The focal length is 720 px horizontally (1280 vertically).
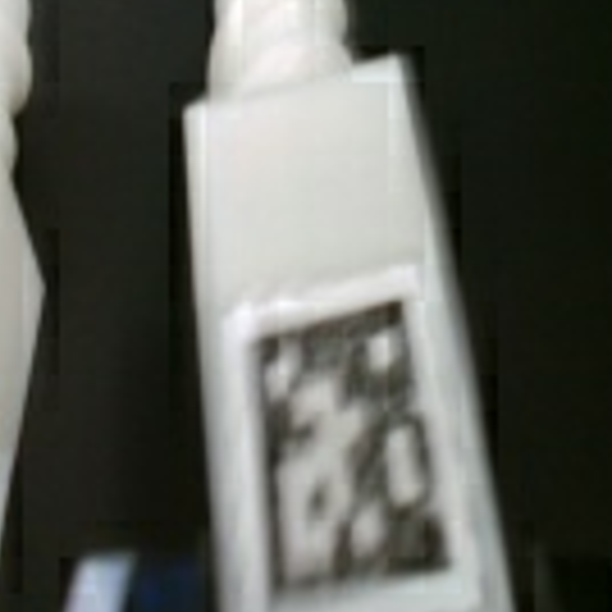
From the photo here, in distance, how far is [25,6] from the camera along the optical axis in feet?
0.403

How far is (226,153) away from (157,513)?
0.042 m

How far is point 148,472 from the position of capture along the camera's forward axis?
0.370ft

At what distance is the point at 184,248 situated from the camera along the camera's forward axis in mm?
126

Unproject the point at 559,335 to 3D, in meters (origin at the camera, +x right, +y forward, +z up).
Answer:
(0.042, 0.120, -0.003)

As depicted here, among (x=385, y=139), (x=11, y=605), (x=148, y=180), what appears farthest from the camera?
(x=148, y=180)

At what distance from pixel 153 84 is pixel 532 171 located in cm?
7.2

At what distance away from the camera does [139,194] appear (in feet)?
0.425

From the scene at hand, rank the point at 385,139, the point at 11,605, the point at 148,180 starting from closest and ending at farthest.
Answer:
the point at 385,139 < the point at 11,605 < the point at 148,180

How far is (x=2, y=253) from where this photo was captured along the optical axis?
107mm

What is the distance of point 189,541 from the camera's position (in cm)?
11.0

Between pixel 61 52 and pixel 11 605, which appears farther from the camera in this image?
pixel 61 52

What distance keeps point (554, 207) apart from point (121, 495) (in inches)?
3.10

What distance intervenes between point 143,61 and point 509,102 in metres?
0.070

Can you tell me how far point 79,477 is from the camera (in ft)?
0.370

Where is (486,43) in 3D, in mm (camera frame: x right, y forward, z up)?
(36, 140, 29)

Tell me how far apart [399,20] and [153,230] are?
2.13 inches

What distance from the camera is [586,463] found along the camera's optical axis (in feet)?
0.369

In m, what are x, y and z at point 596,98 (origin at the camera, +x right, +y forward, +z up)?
(0.055, 0.136, 0.022)

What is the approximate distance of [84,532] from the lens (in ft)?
0.362

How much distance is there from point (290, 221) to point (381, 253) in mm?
10

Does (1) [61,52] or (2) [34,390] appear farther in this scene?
(1) [61,52]
